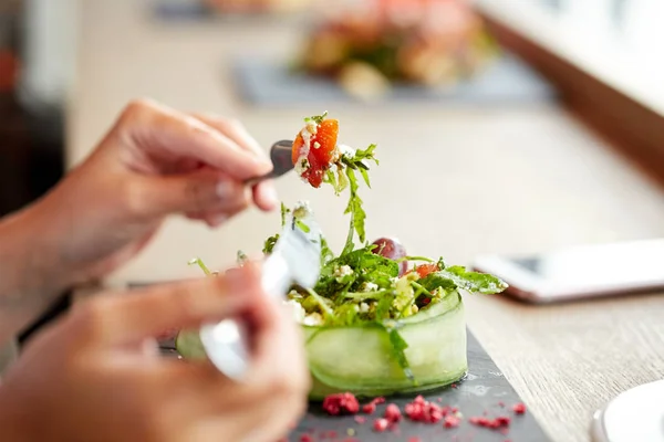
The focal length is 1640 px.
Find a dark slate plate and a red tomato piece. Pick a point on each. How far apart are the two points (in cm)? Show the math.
Dark slate plate: at (327, 91), depth ~ 133.9 cm
Red tomato piece: at (317, 150), depth ~ 68.9 cm
Offset across the image ~ 7.7 cm
Depth offset = 133.9 - 68.9 = 65.0 cm
Total distance = sqrt(offset across the image**2 + depth offset**2) = sqrt(7.7**2 + 65.0**2) = 65.5 cm
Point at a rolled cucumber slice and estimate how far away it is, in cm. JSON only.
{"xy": [375, 354], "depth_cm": 65.5}
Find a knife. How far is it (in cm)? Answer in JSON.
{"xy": [275, 282], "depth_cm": 59.7}
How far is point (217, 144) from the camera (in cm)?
79.4
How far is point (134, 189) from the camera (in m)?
0.822
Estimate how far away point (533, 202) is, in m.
1.020
